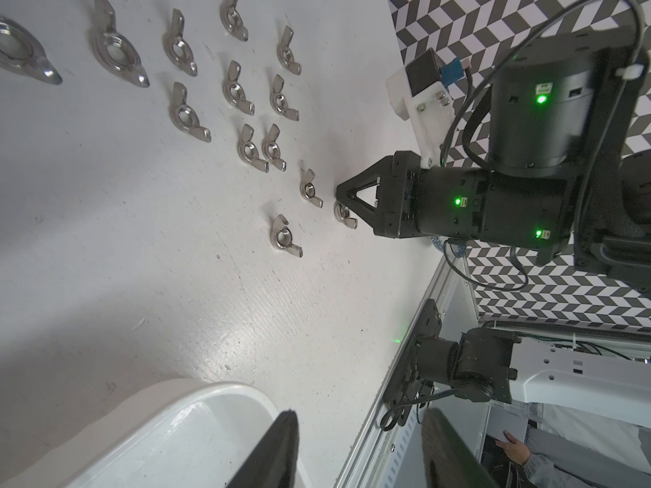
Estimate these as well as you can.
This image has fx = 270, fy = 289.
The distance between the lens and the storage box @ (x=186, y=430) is 18.4 cm.
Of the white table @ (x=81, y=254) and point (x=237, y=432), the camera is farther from point (x=237, y=432).
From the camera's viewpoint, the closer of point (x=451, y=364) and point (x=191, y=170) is point (x=191, y=170).
